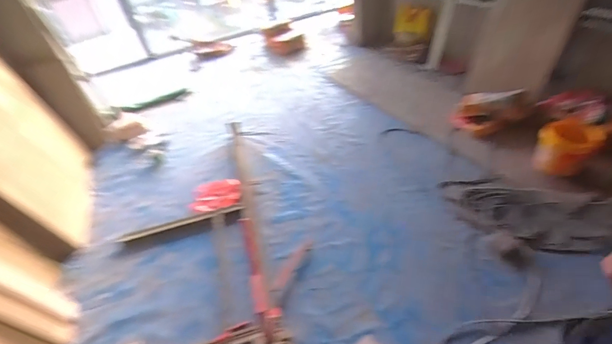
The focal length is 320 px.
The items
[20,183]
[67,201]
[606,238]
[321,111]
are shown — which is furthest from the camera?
[321,111]

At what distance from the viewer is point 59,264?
1568 mm

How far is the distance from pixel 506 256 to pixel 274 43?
2226 mm

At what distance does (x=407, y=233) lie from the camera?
1617 millimetres

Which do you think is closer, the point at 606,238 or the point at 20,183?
the point at 606,238

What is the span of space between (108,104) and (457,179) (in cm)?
249.6

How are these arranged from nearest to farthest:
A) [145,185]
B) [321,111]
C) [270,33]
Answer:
[145,185] < [321,111] < [270,33]

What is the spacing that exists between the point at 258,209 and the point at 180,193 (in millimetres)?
564

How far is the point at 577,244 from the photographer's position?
1.415m

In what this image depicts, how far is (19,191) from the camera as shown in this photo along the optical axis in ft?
4.974

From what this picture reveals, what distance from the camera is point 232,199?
1.820 meters

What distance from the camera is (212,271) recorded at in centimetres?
151.5

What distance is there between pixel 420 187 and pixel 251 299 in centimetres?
108.5

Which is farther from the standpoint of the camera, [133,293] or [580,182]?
[580,182]

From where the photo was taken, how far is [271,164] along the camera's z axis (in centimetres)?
202.6

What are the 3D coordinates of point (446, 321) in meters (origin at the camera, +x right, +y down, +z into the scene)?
(0.564, 0.598, 1.277)

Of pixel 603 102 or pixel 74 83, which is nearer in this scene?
pixel 603 102

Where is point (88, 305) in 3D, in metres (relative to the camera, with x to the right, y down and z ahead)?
(-1.005, 0.620, 1.474)

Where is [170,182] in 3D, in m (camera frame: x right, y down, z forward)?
(-0.861, 0.067, 2.028)

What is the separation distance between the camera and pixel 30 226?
152.8 centimetres

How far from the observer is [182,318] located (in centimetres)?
143.3

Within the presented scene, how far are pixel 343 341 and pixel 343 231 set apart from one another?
0.525 metres

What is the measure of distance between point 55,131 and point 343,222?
183.8cm
